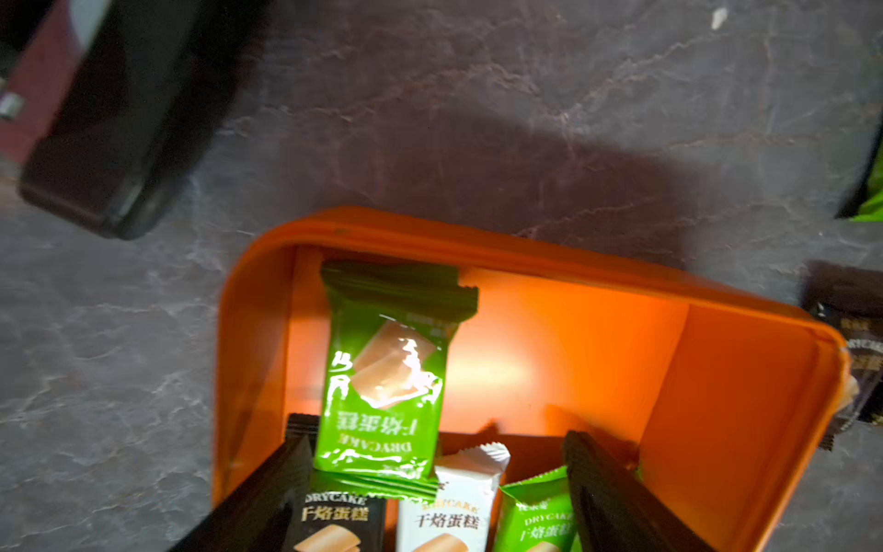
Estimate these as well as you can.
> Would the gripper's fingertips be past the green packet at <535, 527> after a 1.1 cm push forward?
No.
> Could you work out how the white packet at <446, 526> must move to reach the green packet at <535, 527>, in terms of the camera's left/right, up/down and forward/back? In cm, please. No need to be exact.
Right: 4 cm, down: 0 cm and forward: 0 cm.
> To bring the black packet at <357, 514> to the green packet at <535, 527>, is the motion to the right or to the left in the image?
Right.
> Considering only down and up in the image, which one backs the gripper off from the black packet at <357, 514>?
Up.
